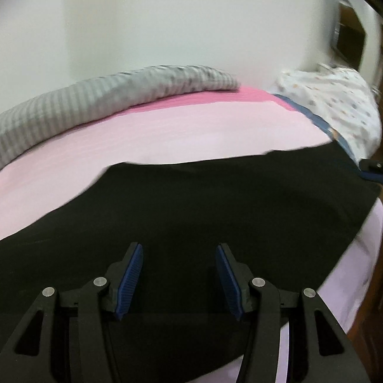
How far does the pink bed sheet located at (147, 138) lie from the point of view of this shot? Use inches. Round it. 11
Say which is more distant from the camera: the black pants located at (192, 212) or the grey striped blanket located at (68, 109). grey striped blanket
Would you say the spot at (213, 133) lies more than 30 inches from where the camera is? No.
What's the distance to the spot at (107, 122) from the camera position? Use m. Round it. 0.32
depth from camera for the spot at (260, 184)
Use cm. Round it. 21
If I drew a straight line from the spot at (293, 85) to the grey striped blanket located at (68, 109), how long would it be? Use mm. 855
